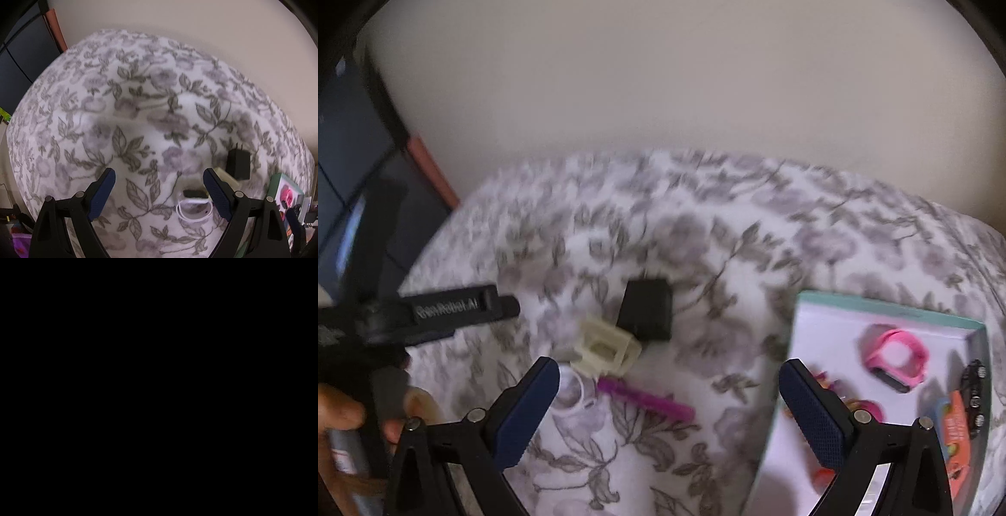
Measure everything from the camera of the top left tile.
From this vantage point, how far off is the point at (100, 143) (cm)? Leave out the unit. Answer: 20.0
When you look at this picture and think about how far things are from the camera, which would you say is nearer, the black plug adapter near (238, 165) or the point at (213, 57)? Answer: black plug adapter near (238, 165)
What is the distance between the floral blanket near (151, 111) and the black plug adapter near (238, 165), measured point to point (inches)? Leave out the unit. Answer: 7.1
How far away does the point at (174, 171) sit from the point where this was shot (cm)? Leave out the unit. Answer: 18.9
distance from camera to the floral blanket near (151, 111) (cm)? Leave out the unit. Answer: 22.3
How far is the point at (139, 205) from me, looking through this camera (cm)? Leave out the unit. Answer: 16.9
